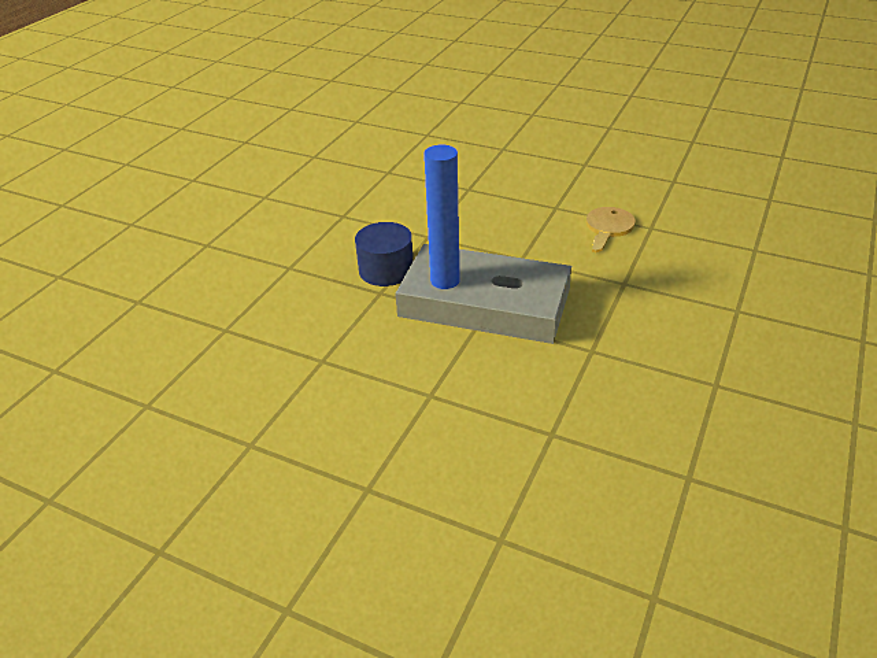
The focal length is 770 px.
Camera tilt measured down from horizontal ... 40 deg
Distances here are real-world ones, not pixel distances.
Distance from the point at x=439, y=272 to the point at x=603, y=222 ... 12.1 cm
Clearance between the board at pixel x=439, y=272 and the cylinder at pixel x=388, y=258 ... 0.4 cm
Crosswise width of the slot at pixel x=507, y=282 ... 0.9 cm
